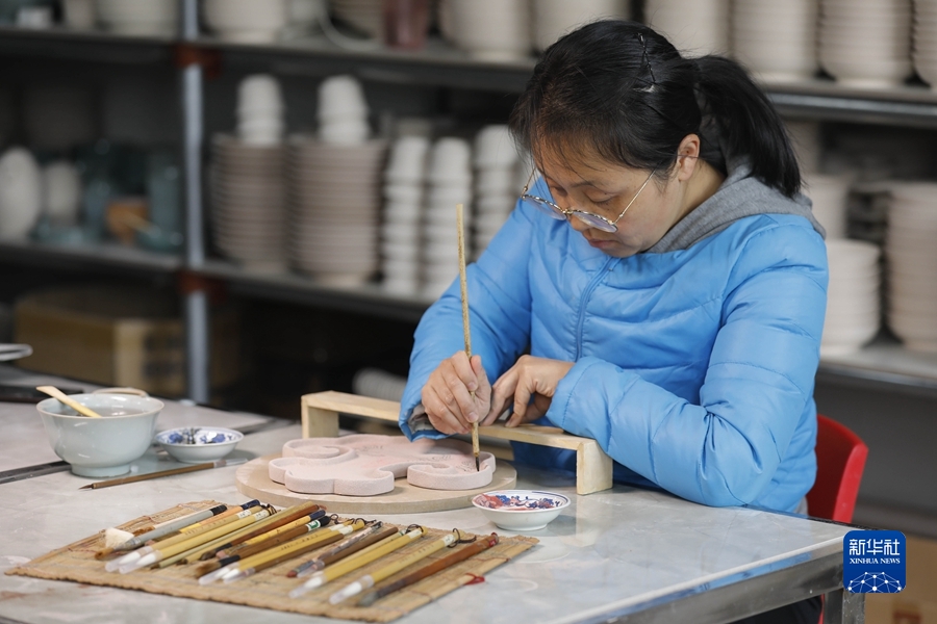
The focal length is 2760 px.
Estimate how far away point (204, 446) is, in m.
3.05
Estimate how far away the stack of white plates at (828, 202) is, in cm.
377.8
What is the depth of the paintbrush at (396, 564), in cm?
266.4
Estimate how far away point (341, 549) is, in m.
2.71
